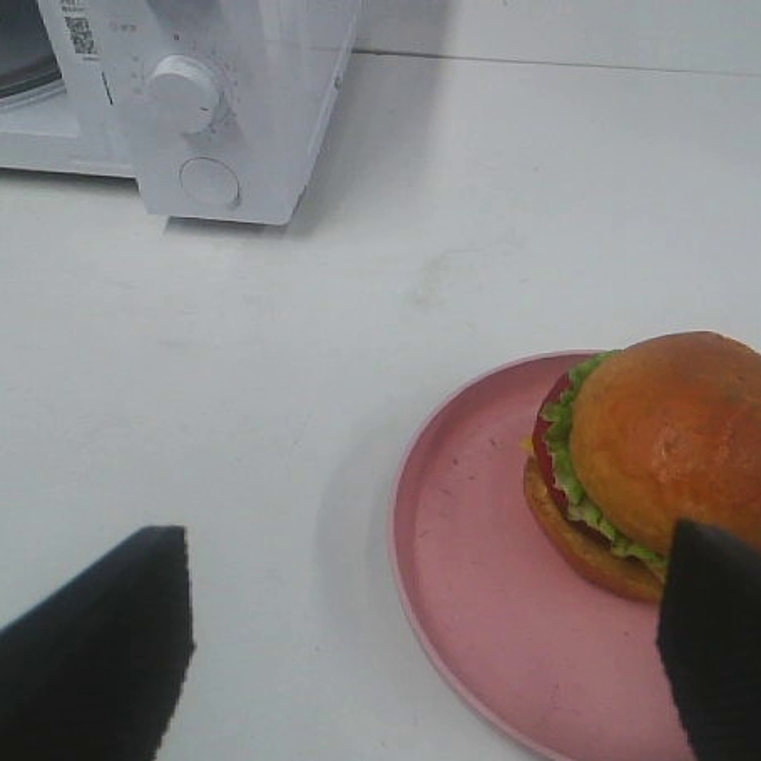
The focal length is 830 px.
For the fingertips to be even with the burger, the arm must advance 18.1 cm.
In the left-right direction, the round pink plate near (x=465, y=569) is displaced from the claw by 2.3 cm to the right.
The remaining forward travel before the fingers are even with the round pink plate is 21.9 cm.
The side-to-side move that centers the gripper on the burger is 10.0 cm to the right.
